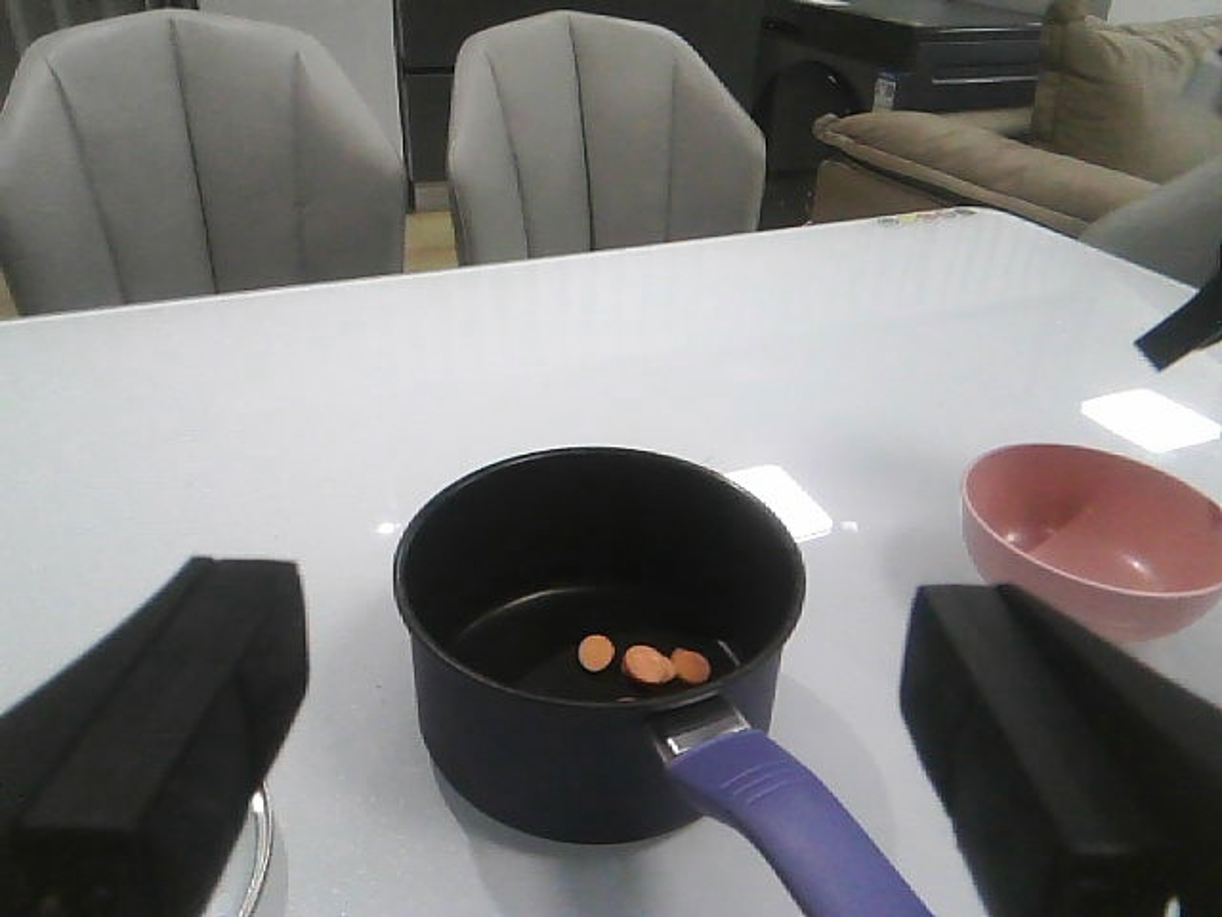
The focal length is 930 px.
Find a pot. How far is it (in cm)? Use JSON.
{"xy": [548, 549], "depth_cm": 47.0}
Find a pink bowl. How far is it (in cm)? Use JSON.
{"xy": [1083, 526], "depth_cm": 52.7}
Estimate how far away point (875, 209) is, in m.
1.67
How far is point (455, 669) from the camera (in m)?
0.33
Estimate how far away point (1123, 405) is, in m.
0.69
